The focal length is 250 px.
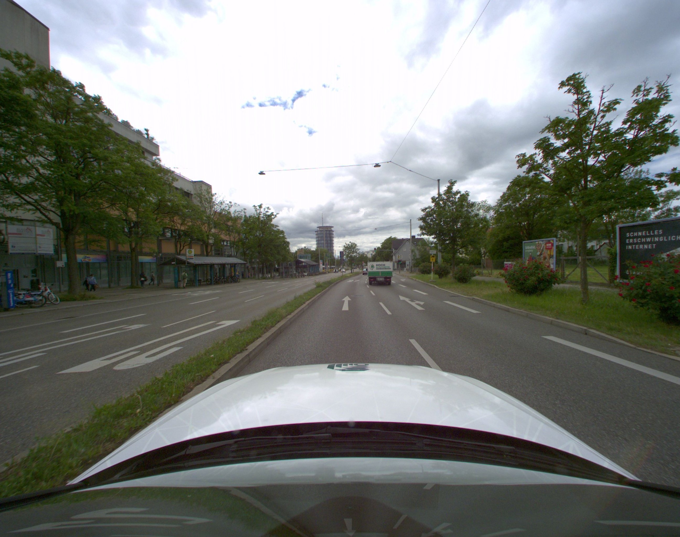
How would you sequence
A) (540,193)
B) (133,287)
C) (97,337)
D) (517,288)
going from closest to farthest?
(97,337) < (540,193) < (517,288) < (133,287)

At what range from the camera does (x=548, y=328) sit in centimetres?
618

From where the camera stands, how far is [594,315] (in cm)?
653

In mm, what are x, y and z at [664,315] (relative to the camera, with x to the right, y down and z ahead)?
(7265, 1077, 5771)

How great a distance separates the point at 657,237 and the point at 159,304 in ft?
81.5

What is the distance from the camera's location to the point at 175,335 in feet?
21.0

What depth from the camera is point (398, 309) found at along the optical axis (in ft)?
30.4

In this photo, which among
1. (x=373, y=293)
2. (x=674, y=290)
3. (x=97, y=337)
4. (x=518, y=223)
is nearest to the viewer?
(x=674, y=290)

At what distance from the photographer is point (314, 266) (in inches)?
2901

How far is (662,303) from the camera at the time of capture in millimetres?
5445

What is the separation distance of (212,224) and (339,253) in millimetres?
18136

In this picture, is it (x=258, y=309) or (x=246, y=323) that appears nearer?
(x=246, y=323)

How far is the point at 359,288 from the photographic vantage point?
65.4ft

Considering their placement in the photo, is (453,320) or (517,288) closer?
(453,320)

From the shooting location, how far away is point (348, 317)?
7.91 metres

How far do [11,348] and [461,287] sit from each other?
1928 centimetres

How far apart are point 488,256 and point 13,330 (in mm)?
56872

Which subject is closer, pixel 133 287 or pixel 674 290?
pixel 674 290

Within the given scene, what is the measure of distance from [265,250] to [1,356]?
1737 inches

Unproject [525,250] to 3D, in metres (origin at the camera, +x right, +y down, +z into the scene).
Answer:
(14.92, -1.38, 20.97)

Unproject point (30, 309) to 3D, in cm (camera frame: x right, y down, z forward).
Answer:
(-1546, 206, 1252)

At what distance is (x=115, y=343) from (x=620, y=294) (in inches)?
468

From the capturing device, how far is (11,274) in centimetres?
1190
